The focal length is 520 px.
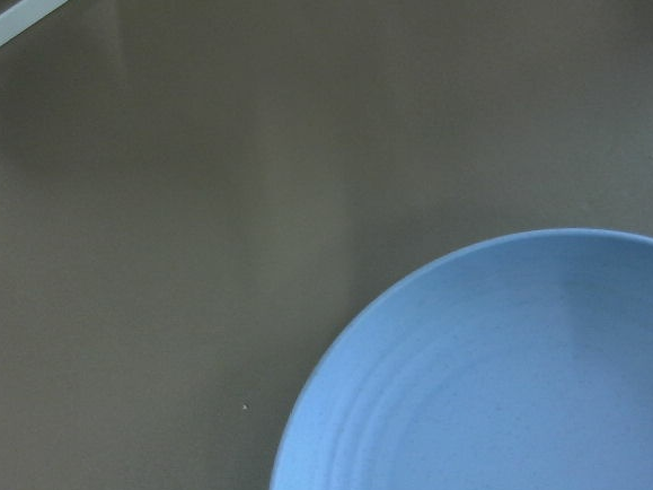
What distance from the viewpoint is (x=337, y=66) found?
0.230 m

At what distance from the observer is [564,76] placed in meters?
0.225

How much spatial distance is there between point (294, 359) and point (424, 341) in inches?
2.16

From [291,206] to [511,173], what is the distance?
0.313 ft

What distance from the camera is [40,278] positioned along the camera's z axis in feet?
0.756

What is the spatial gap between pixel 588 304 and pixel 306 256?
0.384 ft

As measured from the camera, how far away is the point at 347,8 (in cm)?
23.1

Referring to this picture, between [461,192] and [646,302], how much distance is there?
85 mm

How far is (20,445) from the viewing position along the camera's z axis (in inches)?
8.90

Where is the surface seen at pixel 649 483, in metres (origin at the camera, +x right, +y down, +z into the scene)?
(0.129, 0.095, 0.208)

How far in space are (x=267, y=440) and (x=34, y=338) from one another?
0.110 m

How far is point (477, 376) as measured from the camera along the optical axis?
0.215 meters

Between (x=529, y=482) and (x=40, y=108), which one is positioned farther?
(x=40, y=108)

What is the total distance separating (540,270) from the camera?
20.7 centimetres

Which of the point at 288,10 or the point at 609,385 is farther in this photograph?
the point at 288,10

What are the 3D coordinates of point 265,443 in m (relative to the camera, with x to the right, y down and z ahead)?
(-0.026, 0.083, 0.222)

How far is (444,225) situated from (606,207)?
6.9 centimetres

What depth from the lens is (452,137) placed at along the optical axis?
8.87 inches

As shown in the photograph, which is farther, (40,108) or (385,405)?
(40,108)

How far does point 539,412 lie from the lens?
21.3 centimetres

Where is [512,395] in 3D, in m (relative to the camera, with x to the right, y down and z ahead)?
(0.076, 0.061, 0.214)
